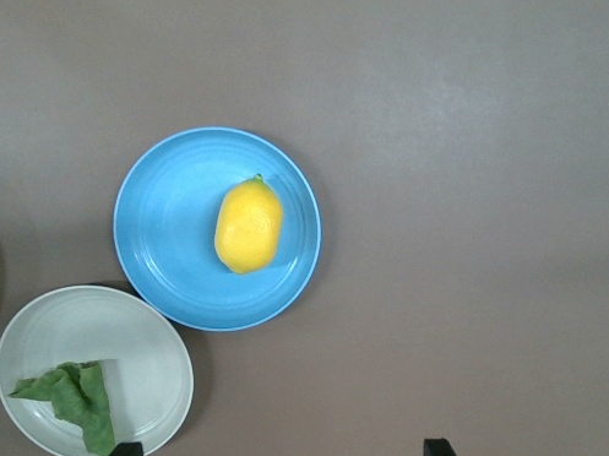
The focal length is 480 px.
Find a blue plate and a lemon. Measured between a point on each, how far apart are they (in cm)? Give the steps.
Blue plate: pixel (173, 191), depth: about 46.6 cm
Lemon: pixel (253, 211), depth: about 41.9 cm
Gap in the image plane: about 8.9 cm
Depth gap = 46.6 - 41.9 = 4.7 cm
Total distance = sqrt(gap in the image plane^2 + depth gap^2) = sqrt(8.9^2 + 4.7^2) = 10.1 cm
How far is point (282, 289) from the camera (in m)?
0.48
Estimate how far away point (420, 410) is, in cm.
53.4
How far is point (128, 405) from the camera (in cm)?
50.6
